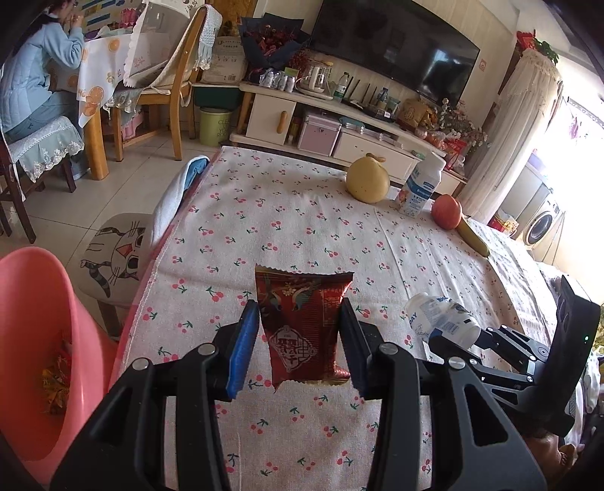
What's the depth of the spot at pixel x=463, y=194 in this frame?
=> I'd estimate 154.6 centimetres.
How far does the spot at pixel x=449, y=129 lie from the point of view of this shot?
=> It's 134.8 centimetres away.
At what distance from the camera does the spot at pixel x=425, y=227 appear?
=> Its depth is about 41.8 centimetres.
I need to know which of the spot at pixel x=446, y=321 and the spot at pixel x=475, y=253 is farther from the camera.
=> The spot at pixel x=475, y=253 is more distant.
